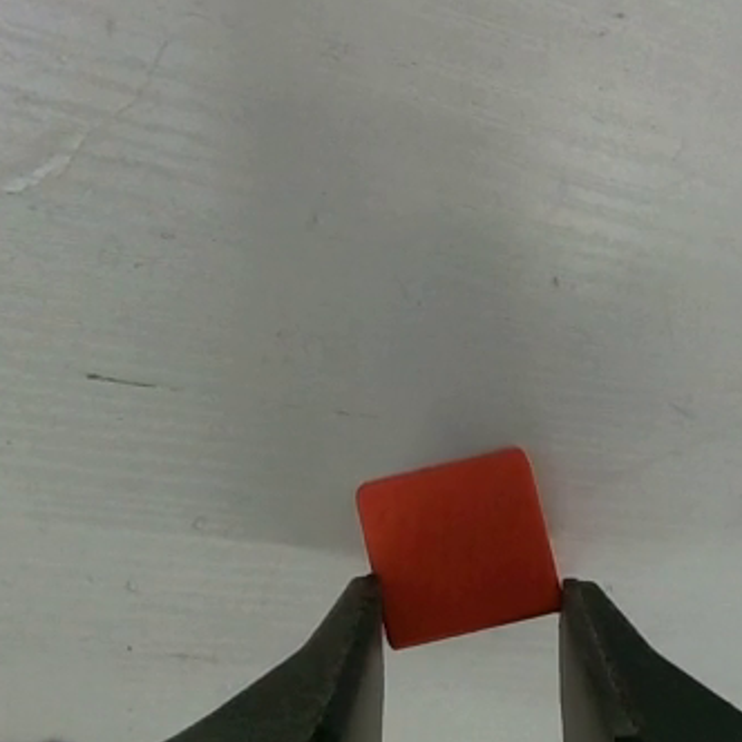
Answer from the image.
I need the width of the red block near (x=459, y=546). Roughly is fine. Something like 3 centimeters.
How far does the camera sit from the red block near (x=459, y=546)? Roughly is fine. The red block near (x=459, y=546) sits about 14 centimeters away.
